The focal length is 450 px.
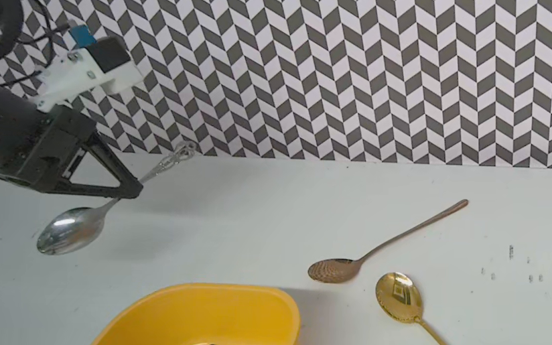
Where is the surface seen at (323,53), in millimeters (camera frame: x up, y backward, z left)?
(149, -619, -67)

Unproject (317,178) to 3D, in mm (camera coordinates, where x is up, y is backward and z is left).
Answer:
(-9, -639, -61)

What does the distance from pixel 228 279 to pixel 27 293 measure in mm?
210

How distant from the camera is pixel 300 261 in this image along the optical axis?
0.52 metres

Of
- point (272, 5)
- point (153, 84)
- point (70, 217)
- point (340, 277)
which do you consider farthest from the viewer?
point (153, 84)

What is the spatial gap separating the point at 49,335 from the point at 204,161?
278 millimetres

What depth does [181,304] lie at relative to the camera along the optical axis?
459mm

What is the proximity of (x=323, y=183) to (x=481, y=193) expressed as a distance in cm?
21.3

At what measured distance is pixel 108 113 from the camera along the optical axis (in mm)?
839

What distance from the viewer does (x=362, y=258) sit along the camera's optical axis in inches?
19.61

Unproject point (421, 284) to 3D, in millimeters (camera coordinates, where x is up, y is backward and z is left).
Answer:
(-110, -448, -148)

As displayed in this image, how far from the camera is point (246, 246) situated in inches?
22.29

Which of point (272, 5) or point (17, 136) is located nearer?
point (17, 136)

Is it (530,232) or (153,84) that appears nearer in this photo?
(530,232)

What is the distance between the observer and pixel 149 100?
79.0cm

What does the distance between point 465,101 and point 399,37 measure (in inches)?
4.65

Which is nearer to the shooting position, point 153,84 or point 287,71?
point 287,71

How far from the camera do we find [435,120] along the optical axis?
594 mm

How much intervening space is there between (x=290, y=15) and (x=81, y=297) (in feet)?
1.24

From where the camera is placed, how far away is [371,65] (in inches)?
23.46

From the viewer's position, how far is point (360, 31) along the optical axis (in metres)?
0.58

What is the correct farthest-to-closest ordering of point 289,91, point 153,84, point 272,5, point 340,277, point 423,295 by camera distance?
1. point 153,84
2. point 289,91
3. point 272,5
4. point 340,277
5. point 423,295

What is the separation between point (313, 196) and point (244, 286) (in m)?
0.21
